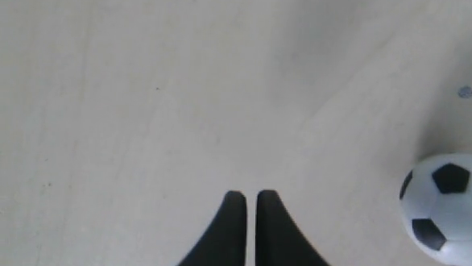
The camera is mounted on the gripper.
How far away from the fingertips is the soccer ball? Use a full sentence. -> The soccer ball is located 5.8 cm from the end effector's fingertips.
